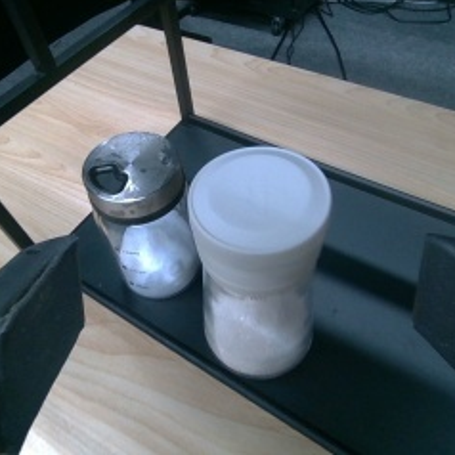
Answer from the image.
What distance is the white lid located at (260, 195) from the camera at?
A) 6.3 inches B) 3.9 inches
A
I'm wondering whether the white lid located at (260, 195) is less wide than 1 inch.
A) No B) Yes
A
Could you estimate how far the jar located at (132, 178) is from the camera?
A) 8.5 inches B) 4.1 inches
A
